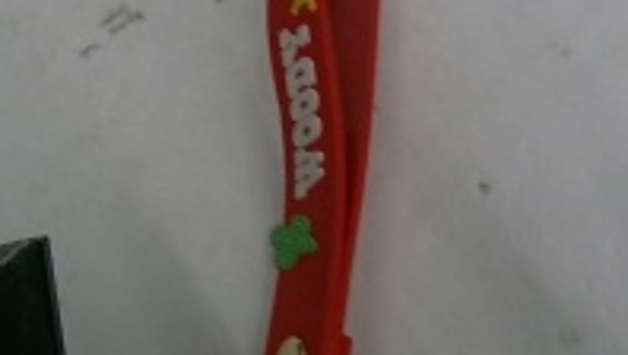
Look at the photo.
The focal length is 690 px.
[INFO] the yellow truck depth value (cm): not in view
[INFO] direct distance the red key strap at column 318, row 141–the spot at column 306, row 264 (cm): 2.3
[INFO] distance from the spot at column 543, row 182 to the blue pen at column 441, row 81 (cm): blue pen not visible
